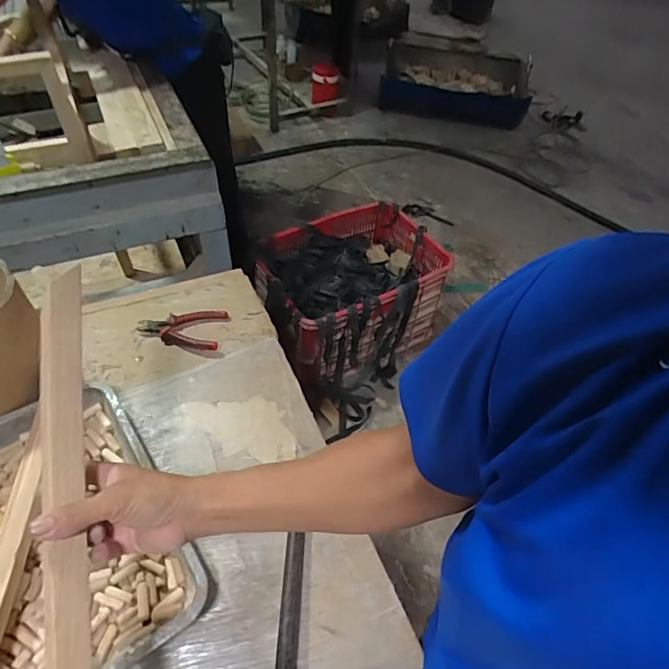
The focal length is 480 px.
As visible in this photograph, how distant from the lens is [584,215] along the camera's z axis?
8.432 ft

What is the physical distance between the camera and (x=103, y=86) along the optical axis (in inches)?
55.43

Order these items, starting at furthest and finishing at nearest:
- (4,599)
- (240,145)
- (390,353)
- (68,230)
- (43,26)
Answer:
1. (240,145)
2. (390,353)
3. (43,26)
4. (68,230)
5. (4,599)

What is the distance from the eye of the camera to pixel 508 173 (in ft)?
8.808

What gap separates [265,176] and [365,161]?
1.860ft

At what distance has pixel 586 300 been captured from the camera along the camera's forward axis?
23.5 cm

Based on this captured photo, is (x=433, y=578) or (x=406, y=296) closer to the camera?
(x=433, y=578)

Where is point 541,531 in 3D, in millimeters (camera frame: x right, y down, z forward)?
(104, 98, 238)

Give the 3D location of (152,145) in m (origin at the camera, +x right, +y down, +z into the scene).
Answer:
(-0.415, -0.433, 1.122)

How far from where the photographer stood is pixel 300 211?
8.053 ft

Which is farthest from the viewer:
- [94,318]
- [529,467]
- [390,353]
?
[390,353]

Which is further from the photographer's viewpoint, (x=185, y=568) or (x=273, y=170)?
(x=273, y=170)

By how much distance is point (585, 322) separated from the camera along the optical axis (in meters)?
0.228

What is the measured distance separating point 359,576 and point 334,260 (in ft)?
4.272

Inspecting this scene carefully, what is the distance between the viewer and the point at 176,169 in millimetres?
1119

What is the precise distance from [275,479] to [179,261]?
1245mm

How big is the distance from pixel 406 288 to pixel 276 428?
36.24 inches

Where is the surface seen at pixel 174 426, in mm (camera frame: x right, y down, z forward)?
(-246, 142, 745)

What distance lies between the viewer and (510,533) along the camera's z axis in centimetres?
26.1

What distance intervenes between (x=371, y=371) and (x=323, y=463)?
1.361m

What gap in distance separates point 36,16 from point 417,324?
1.405 m

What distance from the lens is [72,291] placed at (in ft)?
1.643

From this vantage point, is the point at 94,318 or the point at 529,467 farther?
the point at 94,318
